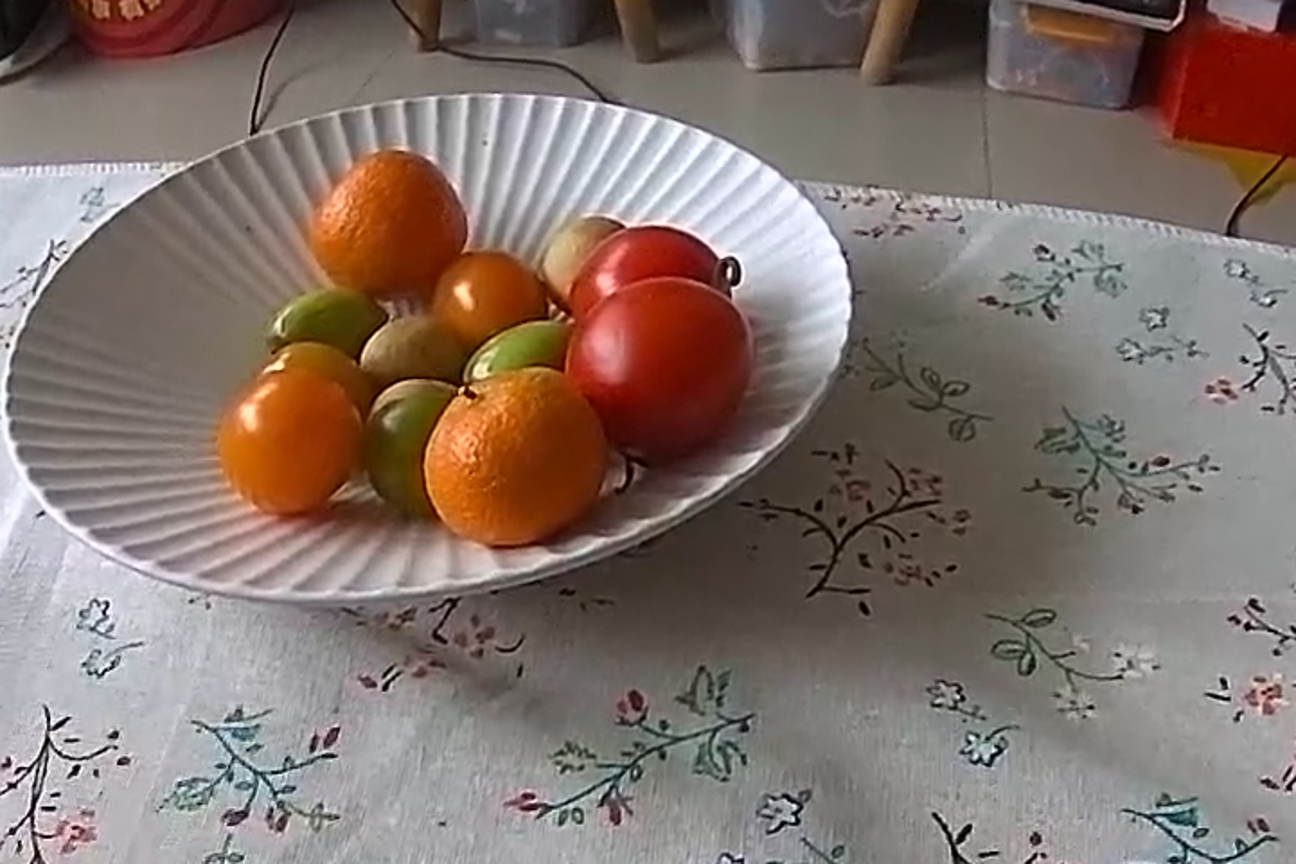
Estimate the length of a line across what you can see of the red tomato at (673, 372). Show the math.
True size ≈ 3.7 cm
Edges: (618, 290), (716, 437)
Size in pixels = √((716 - 618)² + (437 - 290)²) = 177 px
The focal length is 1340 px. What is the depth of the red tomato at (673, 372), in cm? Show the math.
Depth = focal length × true size / size in pixels = 1340 × 3.7 / 177 = 28.0 cm
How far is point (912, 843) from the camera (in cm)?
25.5
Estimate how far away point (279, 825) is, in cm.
26.1
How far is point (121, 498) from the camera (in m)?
0.277
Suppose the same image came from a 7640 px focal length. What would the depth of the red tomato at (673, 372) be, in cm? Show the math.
Depth = focal length × true size / size in pixels = 7640 × 3.7 / 177 = 159.7 cm
